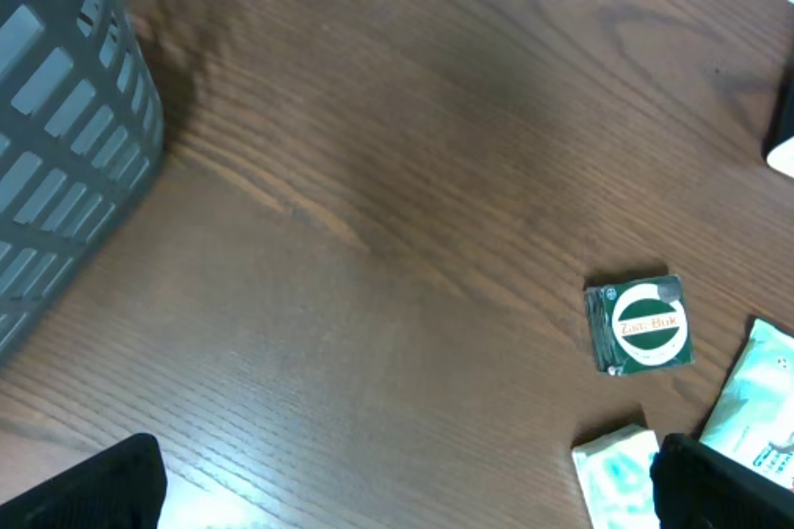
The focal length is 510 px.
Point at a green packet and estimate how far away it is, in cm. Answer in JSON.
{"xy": [639, 324], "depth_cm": 34.4}
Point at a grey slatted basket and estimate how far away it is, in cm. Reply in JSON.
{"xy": [32, 109], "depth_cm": 18.2}
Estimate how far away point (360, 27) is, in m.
0.364
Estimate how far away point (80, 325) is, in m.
0.313
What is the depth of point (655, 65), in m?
0.399
